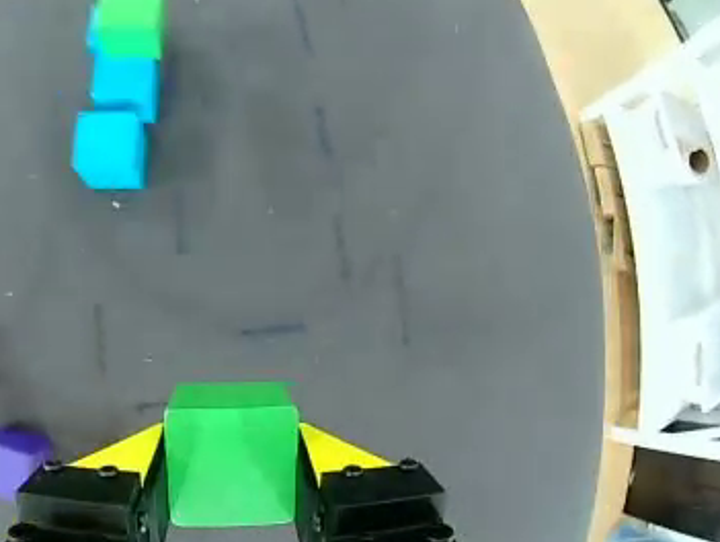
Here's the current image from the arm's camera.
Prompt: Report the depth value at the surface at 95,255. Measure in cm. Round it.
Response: 19 centimetres.

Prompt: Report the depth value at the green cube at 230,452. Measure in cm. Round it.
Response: 9 centimetres.

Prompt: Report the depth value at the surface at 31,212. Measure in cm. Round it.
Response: 18 centimetres.

